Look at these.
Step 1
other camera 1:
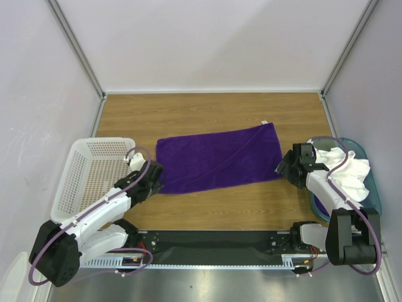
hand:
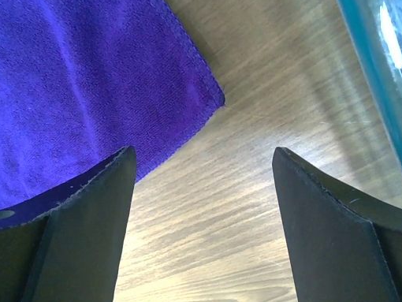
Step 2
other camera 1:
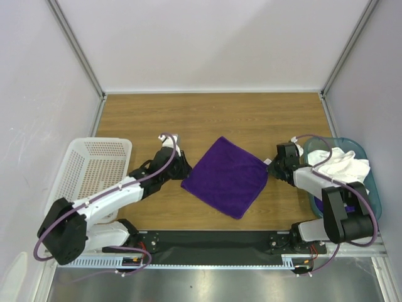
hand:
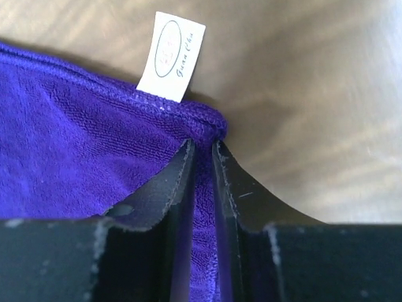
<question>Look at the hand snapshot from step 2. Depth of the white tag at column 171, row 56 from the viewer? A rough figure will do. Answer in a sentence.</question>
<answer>From where the picture was taken, the white tag at column 171, row 56 is about 15 cm away.</answer>
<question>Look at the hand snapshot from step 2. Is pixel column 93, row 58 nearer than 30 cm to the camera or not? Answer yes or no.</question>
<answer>Yes</answer>
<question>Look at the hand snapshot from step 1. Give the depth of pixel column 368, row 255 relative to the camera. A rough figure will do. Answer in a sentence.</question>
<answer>From the lens, pixel column 368, row 255 is about 7 cm away.</answer>
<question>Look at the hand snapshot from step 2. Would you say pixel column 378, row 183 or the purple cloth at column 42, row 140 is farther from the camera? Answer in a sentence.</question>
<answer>Of pixel column 378, row 183 and the purple cloth at column 42, row 140, the one sitting further away is the purple cloth at column 42, row 140.</answer>
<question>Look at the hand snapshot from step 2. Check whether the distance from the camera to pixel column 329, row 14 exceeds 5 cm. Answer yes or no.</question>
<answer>Yes</answer>
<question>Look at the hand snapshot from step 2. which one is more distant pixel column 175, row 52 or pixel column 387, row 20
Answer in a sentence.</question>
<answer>Of pixel column 175, row 52 and pixel column 387, row 20, the one with the larger depth is pixel column 175, row 52.</answer>
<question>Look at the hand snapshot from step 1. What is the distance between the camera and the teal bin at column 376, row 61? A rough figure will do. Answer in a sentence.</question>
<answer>The teal bin at column 376, row 61 appears at a camera distance of 13 cm.</answer>
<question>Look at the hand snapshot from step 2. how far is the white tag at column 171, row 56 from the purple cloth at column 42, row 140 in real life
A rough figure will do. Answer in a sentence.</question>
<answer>The white tag at column 171, row 56 lies at a distance from the purple cloth at column 42, row 140 of about 13 cm.</answer>
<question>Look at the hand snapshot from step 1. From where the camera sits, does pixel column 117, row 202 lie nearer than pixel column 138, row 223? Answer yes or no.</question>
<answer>Yes</answer>
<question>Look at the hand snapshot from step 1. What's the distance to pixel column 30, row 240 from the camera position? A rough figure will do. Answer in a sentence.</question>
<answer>Pixel column 30, row 240 is at a depth of 6 cm.</answer>
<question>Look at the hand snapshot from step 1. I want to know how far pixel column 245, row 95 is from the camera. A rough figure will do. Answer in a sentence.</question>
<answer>In camera coordinates, pixel column 245, row 95 has a depth of 16 cm.</answer>
